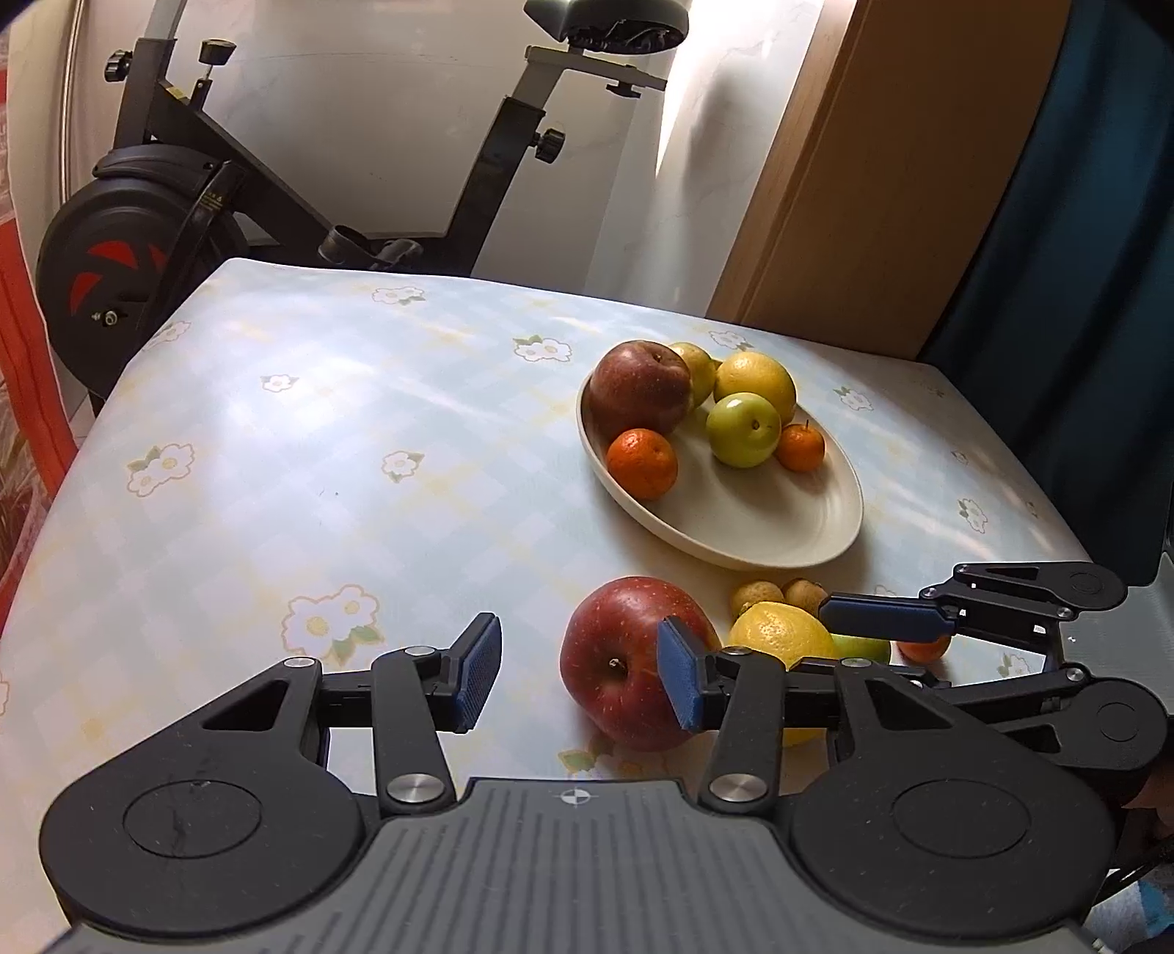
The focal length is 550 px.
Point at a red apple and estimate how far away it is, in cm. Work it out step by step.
Pixel: (609, 643)
Edges: (609, 736), (662, 580)
Apparent size = √((662 - 609)² + (736 - 580)²) = 165 px
Actual size ≈ 6.2 cm
Depth = focal length × actual size / apparent size = 550 × 6.2 / 165 = 20.7 cm
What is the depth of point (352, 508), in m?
0.261
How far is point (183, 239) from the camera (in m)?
0.576
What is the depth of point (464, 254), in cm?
75.8
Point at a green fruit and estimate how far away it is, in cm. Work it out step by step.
Pixel: (743, 425)
Edges: (744, 393), (744, 467)
Apparent size = 467 - 393 = 74 px
Actual size ≈ 4.6 cm
Depth = focal length × actual size / apparent size = 550 × 4.6 / 74 = 34.2 cm
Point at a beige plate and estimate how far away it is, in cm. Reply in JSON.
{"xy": [760, 518], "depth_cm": 32.3}
